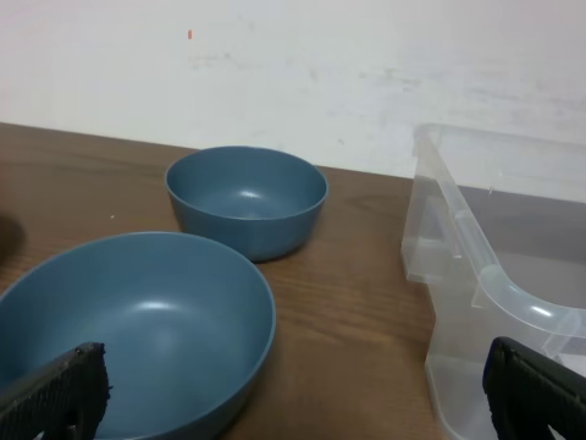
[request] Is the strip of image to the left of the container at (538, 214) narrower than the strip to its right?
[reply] no
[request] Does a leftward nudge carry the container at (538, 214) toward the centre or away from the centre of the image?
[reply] toward the centre
